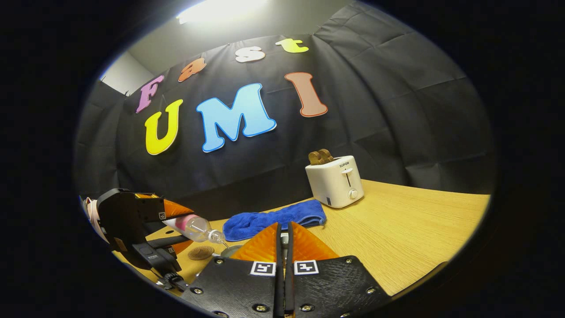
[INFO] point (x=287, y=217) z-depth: 386 millimeters
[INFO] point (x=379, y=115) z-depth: 552 millimeters
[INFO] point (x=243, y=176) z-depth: 587 millimeters
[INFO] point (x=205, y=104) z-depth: 616 millimeters
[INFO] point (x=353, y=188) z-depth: 378 millimeters
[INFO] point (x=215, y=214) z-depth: 576 millimeters
